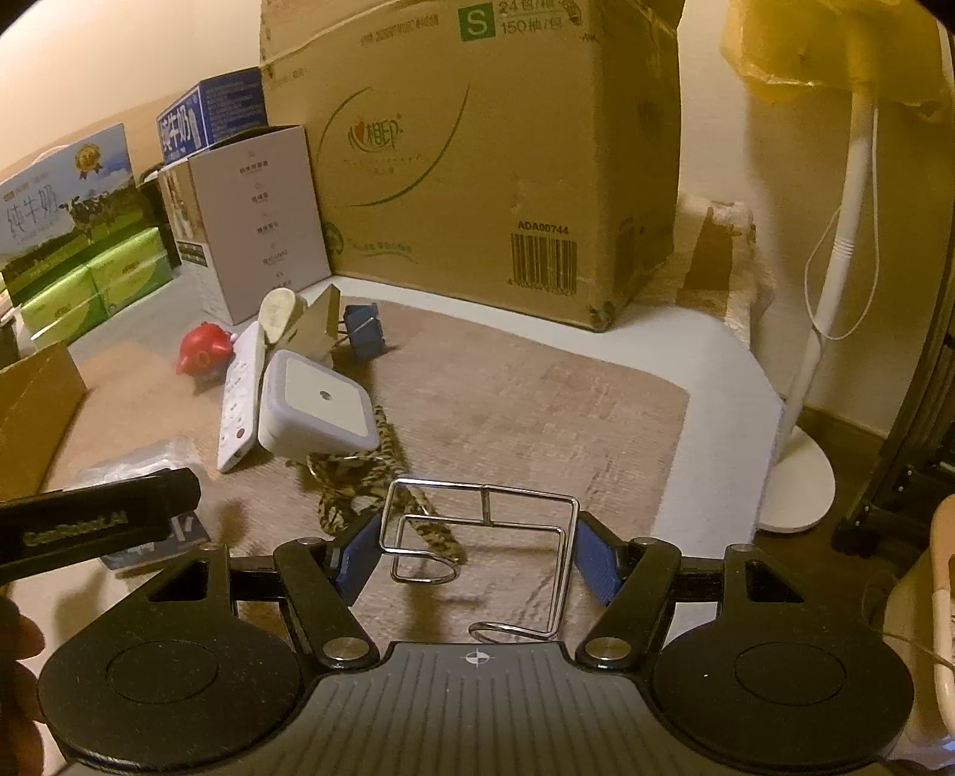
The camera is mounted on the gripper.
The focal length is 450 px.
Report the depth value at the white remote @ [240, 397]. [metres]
0.27 metres

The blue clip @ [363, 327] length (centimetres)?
4 centimetres

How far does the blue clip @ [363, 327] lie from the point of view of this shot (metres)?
0.31 metres

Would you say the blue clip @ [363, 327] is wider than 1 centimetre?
yes

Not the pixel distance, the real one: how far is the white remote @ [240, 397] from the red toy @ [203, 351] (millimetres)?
77 millimetres

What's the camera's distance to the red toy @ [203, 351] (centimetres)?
30 centimetres

